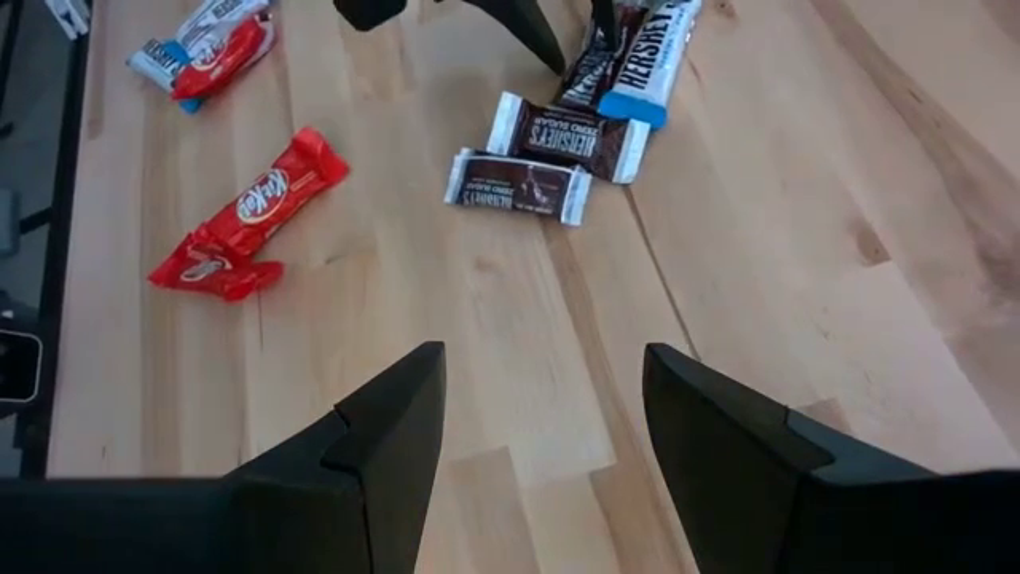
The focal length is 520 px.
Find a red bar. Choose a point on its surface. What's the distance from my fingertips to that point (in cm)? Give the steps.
Where the fingertips would meet: pixel (558, 372), depth ≈ 10.9 cm
Red bar: pixel (274, 195), depth ≈ 29.2 cm
Forward = object depth - fingertip depth = 29.2 - 10.9 = 18.3 cm
Right of the fingertips ≈ -14.2 cm
Down from the fingertips ≈ -6.8 cm
Total distance = √(forward² + right² + down²) = √(18.3² + (-14.2)² + (-6.8)²) = 24.1 cm
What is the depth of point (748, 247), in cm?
22.6
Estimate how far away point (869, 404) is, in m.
0.194
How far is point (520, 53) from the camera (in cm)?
29.8
